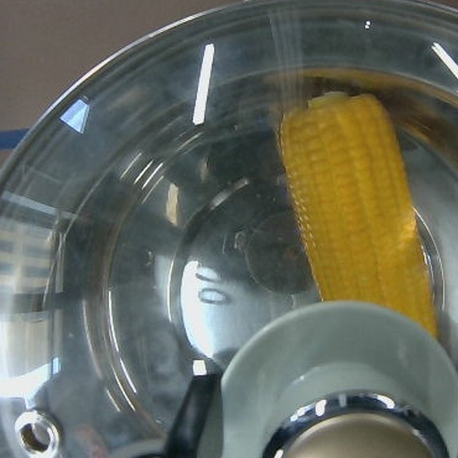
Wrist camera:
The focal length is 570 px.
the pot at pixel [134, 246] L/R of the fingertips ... Left
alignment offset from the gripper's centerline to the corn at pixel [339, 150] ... Right: 0.004 meters and up: 0.066 meters
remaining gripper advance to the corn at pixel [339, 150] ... 0.066 meters
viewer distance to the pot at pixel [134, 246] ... 0.242 meters
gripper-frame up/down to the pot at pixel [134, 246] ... Up: 0.025 meters
